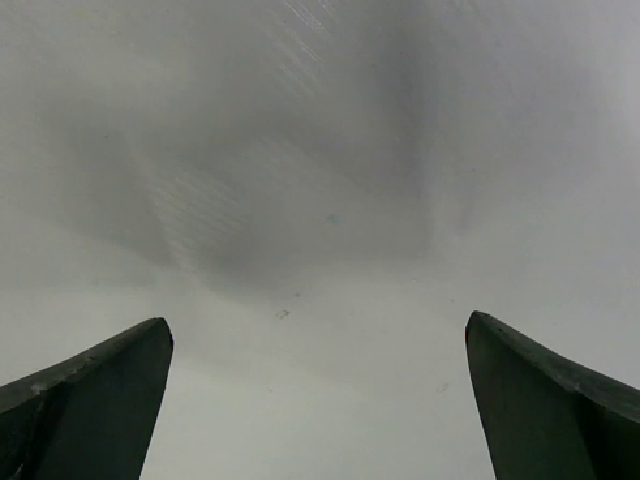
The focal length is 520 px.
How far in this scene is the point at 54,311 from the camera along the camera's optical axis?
16.9cm

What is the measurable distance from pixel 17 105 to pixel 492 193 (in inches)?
5.03

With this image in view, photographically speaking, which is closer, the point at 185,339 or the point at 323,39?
the point at 323,39

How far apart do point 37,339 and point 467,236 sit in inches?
5.90

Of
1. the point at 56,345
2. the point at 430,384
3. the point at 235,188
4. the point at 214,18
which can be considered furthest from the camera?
the point at 430,384

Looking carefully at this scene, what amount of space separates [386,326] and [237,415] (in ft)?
0.270

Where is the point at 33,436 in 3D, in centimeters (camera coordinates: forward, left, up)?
(8.2, 4.6, -3.1)

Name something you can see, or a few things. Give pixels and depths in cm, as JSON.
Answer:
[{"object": "white table", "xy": [309, 138], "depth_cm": 13.6}]

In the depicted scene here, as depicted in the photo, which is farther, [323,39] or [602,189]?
[602,189]

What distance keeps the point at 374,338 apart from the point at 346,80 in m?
0.106

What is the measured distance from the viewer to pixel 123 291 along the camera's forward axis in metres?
0.167

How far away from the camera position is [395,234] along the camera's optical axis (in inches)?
6.38

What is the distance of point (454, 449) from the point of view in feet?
0.891

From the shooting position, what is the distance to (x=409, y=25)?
0.119 m

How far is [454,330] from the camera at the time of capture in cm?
19.9

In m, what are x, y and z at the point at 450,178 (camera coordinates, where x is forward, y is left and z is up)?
(0.149, -0.038, 0.018)

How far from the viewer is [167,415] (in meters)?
0.219

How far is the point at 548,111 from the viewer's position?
137 millimetres
